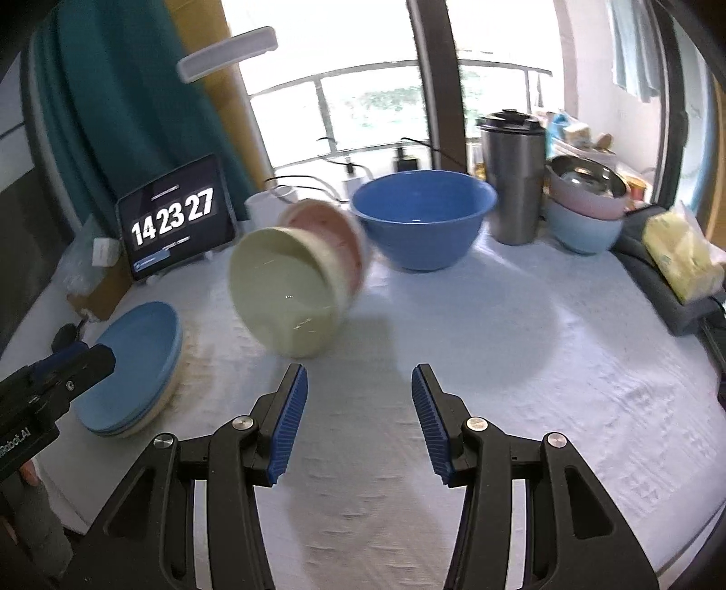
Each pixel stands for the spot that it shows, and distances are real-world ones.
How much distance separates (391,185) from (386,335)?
0.204 metres

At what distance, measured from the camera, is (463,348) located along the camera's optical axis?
0.750 ft

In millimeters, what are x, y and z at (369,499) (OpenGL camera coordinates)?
(7, -137, -151)

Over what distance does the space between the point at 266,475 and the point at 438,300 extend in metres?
0.246

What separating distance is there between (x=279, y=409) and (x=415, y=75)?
6.767ft

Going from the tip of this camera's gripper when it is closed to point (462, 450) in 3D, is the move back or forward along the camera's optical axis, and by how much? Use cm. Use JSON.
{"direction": "back", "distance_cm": 6.1}

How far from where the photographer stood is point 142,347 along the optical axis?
28.3 cm

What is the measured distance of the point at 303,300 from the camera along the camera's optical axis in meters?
0.287

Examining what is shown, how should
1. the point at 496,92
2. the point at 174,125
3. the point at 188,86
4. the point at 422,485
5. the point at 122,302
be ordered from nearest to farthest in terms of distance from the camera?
the point at 422,485 → the point at 188,86 → the point at 174,125 → the point at 122,302 → the point at 496,92

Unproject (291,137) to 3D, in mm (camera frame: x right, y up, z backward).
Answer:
(-486, 1131, -1725)

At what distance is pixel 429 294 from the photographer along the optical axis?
0.946 feet

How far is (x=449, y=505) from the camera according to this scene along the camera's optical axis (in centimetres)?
13.6

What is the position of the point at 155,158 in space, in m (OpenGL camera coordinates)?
(-0.403, 0.272, -0.393)

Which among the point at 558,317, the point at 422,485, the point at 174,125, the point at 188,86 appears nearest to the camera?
the point at 422,485

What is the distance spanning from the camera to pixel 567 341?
0.202 metres

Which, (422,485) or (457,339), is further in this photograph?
(457,339)

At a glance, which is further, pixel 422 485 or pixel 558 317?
pixel 558 317

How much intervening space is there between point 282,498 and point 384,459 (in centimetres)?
8.1

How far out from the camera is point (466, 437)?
0.236 feet

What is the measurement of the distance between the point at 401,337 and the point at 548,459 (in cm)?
19.9

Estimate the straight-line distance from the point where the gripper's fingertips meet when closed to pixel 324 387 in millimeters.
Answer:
110

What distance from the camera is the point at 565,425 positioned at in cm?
15.0

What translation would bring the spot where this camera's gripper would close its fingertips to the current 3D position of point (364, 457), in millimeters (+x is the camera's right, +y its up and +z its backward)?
(2, -79, -46)

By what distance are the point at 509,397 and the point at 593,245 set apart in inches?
9.08

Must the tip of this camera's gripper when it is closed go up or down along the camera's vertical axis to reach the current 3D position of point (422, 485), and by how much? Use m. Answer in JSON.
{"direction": "down", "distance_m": 0.090}

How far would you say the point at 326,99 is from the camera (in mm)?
1546
